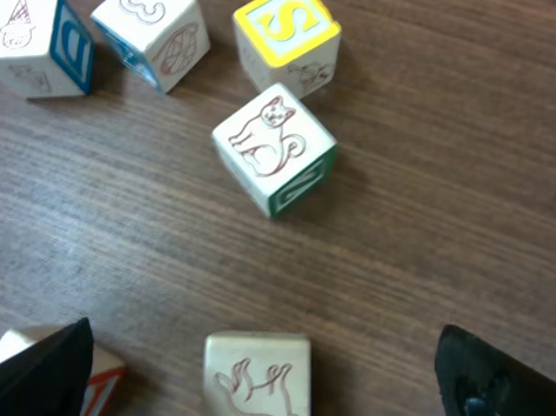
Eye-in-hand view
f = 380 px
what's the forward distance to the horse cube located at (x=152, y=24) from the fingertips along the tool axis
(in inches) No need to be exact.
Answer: approximately 4 in
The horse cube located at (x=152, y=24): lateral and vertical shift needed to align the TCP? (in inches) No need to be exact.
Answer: left: 2 in, up: 3 in
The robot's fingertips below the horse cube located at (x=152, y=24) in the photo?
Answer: yes
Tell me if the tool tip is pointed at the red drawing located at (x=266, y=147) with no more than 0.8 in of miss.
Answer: no
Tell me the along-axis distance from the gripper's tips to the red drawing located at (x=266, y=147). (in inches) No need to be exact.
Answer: approximately 2 in
